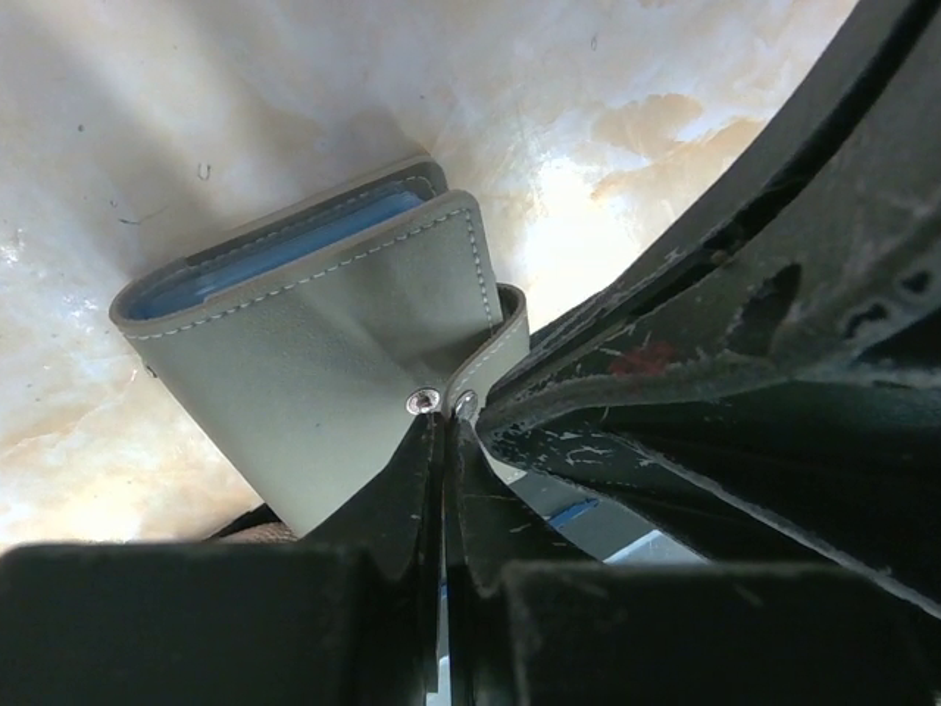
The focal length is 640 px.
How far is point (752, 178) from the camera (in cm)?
6.6
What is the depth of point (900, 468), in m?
0.069
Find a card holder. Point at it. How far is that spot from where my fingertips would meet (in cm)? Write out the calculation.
Where the fingertips would meet: pixel (441, 436), depth ≈ 14.9 cm
Card holder: pixel (341, 312), depth ≈ 13.5 cm
Forward = object depth - fingertip depth = 13.5 - 14.9 = -1.4 cm
Right of the fingertips ≈ -2.1 cm
Down from the fingertips ≈ -2.8 cm
Straight-line distance = √(forward² + right² + down²) = √((-1.4)² + (-2.1)² + (-2.8)²) = 3.8 cm
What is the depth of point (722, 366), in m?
0.055
